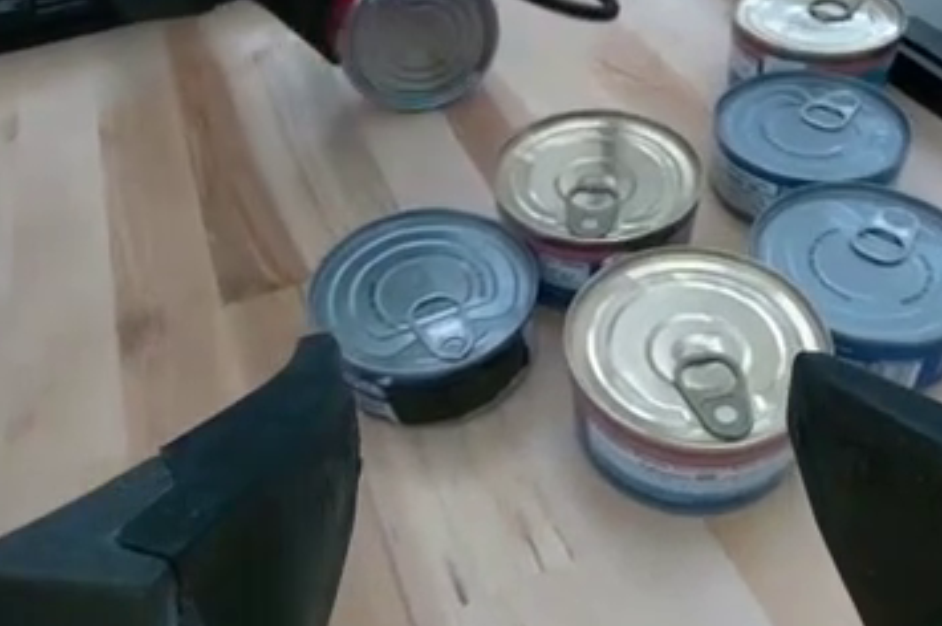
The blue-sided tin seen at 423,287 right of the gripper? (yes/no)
No
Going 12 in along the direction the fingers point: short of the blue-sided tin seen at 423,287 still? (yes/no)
No
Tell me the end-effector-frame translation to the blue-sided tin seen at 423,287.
1.6 in to the left, 3.0 in down, 7.9 in forward
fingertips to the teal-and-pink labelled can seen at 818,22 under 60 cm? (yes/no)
Yes
